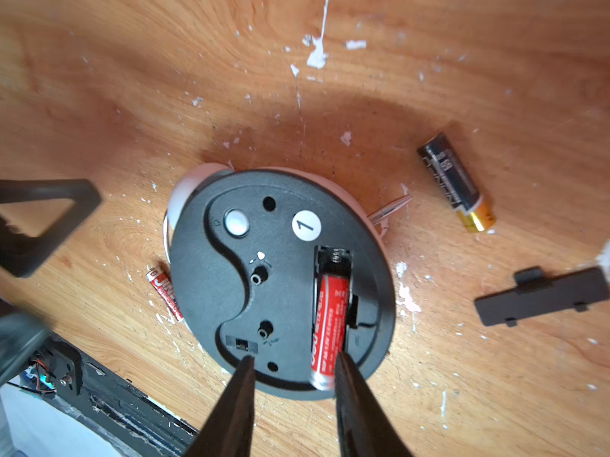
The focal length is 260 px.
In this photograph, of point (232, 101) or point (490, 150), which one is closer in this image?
point (490, 150)

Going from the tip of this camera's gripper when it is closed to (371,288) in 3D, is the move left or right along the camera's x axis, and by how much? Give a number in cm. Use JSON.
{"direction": "right", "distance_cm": 3.1}

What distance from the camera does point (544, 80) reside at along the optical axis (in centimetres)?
11.5

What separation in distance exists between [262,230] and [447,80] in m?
0.112

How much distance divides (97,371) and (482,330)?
1.343 ft

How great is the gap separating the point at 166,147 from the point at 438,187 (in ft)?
0.602

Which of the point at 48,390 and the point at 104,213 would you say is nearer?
the point at 104,213

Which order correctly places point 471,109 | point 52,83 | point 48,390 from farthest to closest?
point 48,390 → point 52,83 → point 471,109

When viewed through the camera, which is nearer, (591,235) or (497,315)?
(591,235)

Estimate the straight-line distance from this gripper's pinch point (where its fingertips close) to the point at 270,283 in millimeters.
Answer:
42

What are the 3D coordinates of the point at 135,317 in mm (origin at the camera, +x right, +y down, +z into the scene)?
(-172, 84, 256)

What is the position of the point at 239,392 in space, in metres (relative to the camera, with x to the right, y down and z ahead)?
(-0.019, 0.044, 0.075)

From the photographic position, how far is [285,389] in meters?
0.141

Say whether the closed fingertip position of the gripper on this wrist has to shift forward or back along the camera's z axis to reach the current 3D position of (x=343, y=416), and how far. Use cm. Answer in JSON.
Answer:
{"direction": "back", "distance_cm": 1.8}

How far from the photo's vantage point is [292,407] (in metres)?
0.223

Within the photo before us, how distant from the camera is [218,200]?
0.120 meters

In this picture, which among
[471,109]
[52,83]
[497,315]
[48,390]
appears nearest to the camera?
[471,109]

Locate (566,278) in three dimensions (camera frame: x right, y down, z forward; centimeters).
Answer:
(13.1, 2.4, 13.4)

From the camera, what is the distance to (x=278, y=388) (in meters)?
0.142

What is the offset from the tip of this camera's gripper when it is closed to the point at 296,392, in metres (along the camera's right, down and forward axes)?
(-0.003, 0.033, 0.043)

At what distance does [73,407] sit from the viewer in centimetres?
36.0

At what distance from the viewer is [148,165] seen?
0.639 ft

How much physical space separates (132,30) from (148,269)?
0.571 ft

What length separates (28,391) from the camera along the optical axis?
38.1 centimetres

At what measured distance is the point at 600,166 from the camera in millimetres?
118

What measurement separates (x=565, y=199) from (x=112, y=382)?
1.460 feet
